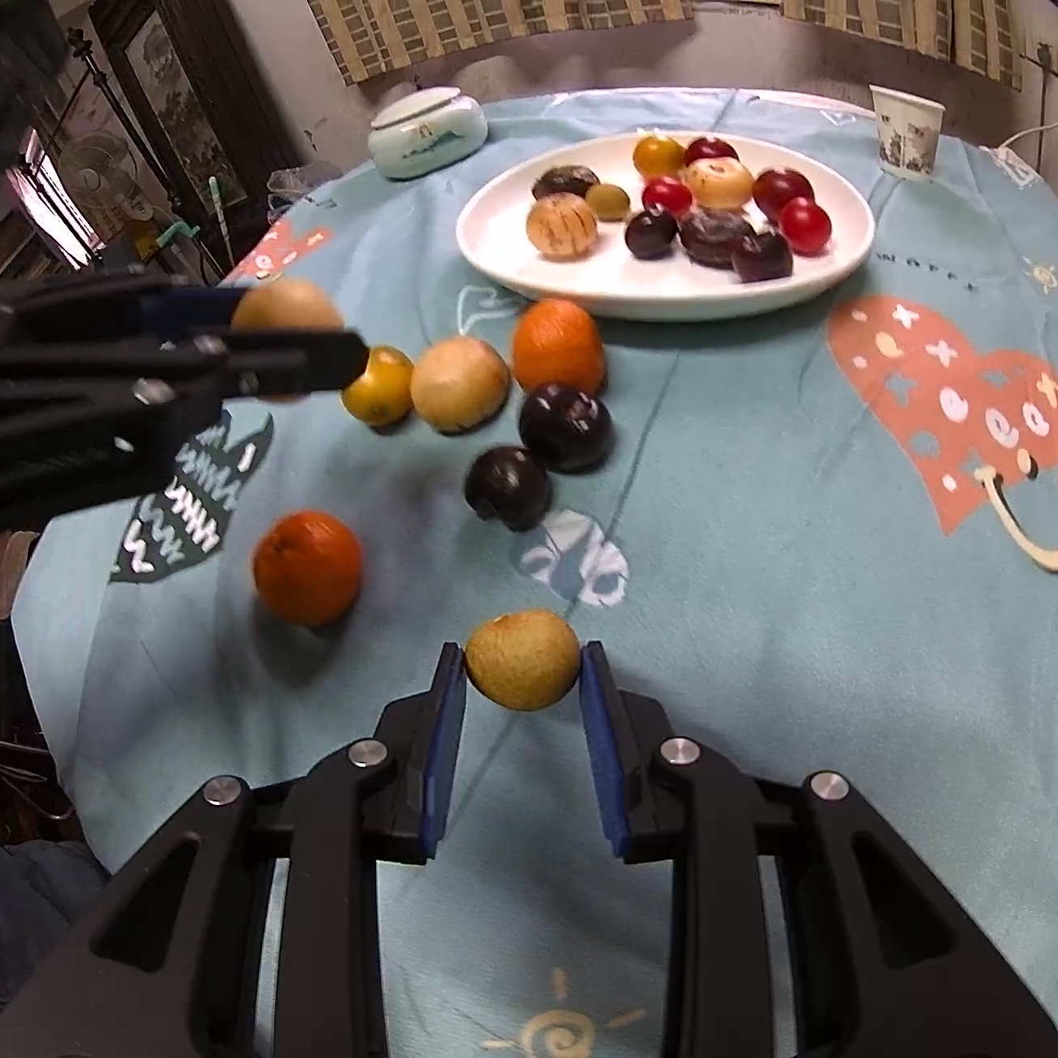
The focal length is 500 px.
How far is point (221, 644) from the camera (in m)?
0.20
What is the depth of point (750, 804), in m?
0.06
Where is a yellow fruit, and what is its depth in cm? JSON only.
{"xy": [521, 659], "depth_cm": 10.9}
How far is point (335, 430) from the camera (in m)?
0.25
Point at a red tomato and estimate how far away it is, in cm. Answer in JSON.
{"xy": [665, 192], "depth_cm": 24.1}
